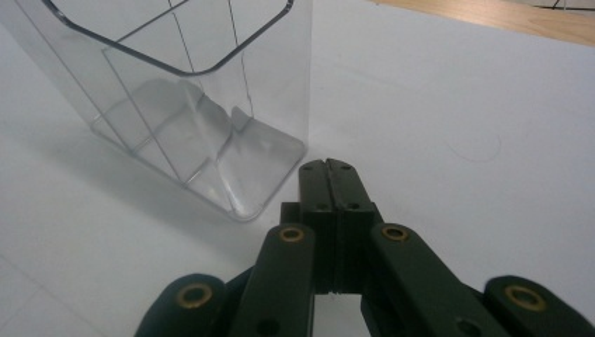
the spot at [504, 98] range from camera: 20cm
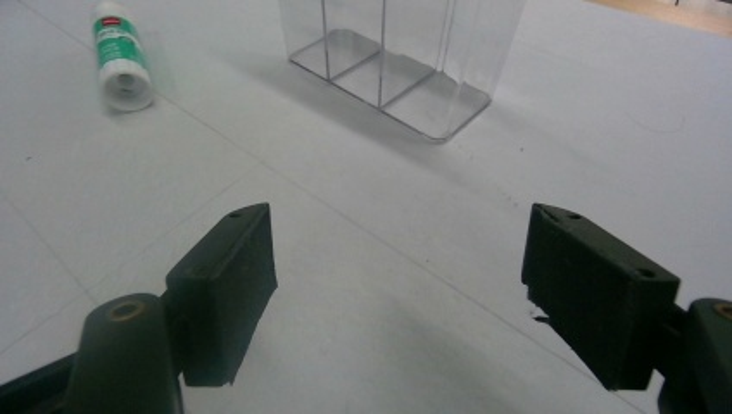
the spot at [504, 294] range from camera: 15cm
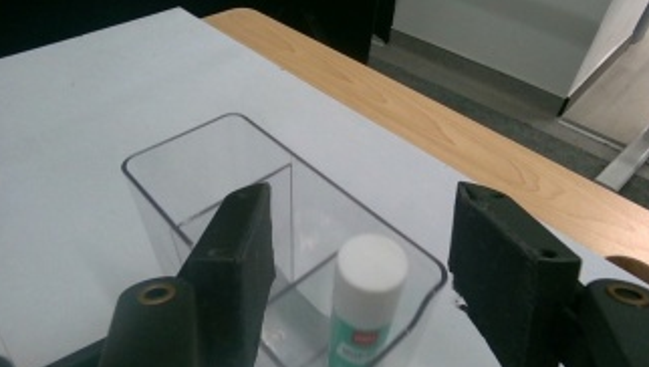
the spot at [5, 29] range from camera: 78cm
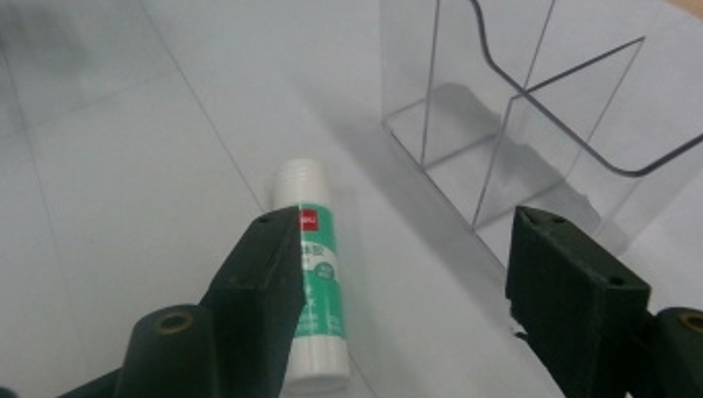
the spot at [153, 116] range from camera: 26cm
